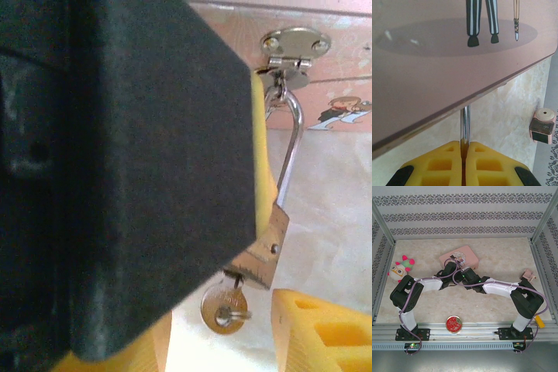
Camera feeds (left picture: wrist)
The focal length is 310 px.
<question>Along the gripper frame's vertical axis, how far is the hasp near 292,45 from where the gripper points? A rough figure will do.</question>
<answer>72 mm up</answer>
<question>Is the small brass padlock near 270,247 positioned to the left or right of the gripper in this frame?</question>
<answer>right</answer>
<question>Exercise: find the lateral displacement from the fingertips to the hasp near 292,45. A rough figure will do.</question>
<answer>22 mm right</answer>
